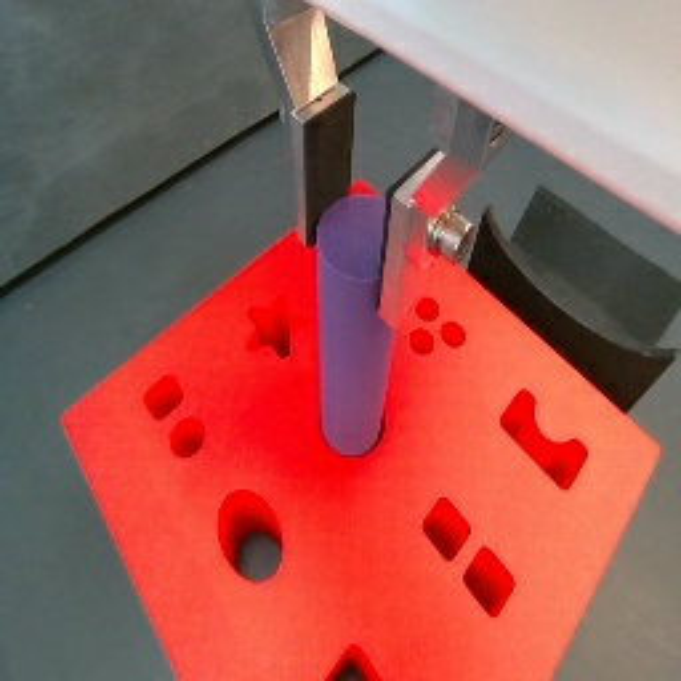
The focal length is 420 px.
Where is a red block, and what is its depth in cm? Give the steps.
Position in the image: (498, 493)
Opposite edges: (169, 655), (549, 351)
Span in pixels = √((549 - 169)² + (655 - 351)²) = 487 px
Physical span ≈ 23.1 cm
Distance = focal length · physical span / span in pixels = 420 · 23.1 / 487 = 19.9 cm
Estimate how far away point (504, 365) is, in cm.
24.1
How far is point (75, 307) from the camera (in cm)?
32.2
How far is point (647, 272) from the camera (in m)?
0.297
